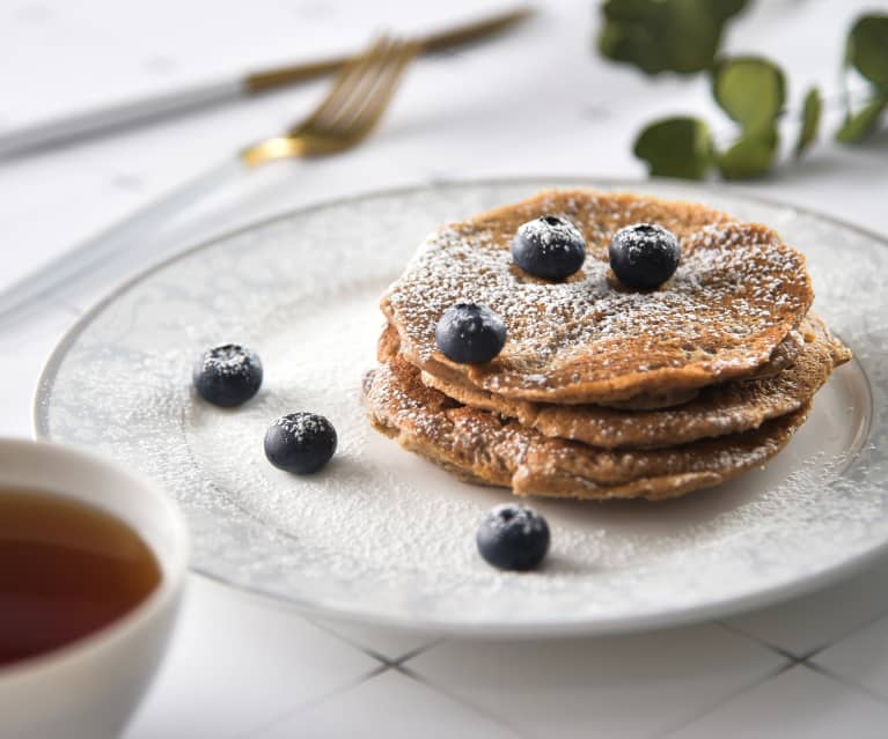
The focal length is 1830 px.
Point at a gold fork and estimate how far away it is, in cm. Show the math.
Pixel: (343, 105)
Opposite edges: (250, 165), (419, 45)
Size in the image = √((419 − 250)² + (165 − 45)²) = 207 px
Actual size ≈ 6.2 cm
Depth = focal length × actual size ÷ size in the image = 1830 × 6.2 ÷ 207 = 54.8 cm
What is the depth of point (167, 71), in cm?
62.0
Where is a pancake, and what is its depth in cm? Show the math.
Pixel: (675, 419)
Opposite edges: (428, 384), (849, 356)
Size in the image = √((849 − 428)² + (384 − 356)²) = 422 px
Actual size ≈ 7.9 cm
Depth = focal length × actual size ÷ size in the image = 1830 × 7.9 ÷ 422 = 34.3 cm
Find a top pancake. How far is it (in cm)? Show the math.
Pixel: (597, 308)
Opposite edges: (382, 304), (813, 297)
Size in the image = √((813 − 382)² + (304 − 297)²) = 431 px
Actual size ≈ 8.6 cm
Depth = focal length × actual size ÷ size in the image = 1830 × 8.6 ÷ 431 = 36.5 cm
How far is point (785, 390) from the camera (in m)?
0.352
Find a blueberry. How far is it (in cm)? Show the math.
Pixel: (549, 248)
Opposite edges: (512, 243), (585, 253)
Size in the image = √((585 − 512)² + (253 − 243)²) = 74 px
Actual size ≈ 1.5 cm
Depth = focal length × actual size ÷ size in the image = 1830 × 1.5 ÷ 74 = 37.1 cm
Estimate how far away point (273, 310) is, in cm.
41.4
